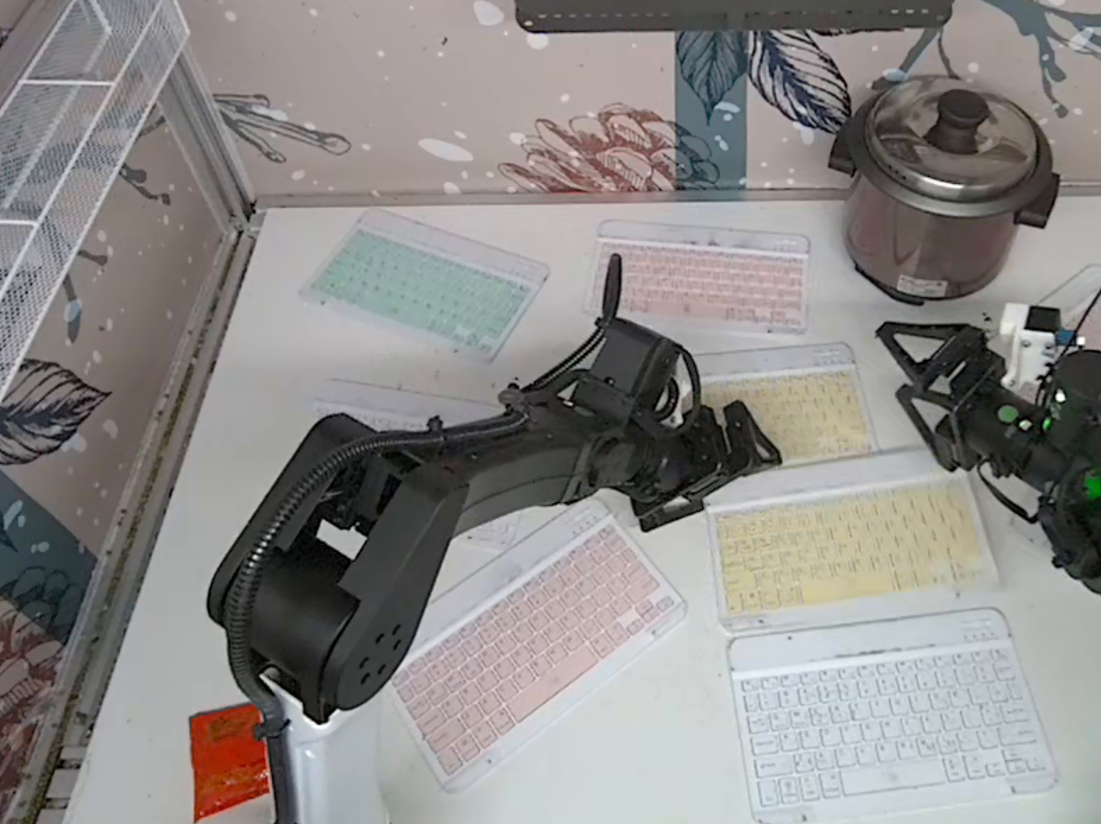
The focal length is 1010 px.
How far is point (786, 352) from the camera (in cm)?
108.2
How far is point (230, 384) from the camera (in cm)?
108.5
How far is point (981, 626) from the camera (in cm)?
88.7
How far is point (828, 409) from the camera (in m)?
1.032
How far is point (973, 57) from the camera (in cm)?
114.1
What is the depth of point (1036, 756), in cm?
82.1
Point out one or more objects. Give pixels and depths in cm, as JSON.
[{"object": "green keyboard", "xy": [469, 296], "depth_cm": 113.7}, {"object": "steel rice cooker", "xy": [949, 174], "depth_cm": 99.9}]
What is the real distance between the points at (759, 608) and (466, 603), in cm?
26.2
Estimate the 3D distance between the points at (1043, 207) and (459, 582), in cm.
67.1
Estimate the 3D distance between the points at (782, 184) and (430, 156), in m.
0.434
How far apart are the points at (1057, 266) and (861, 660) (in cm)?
51.9
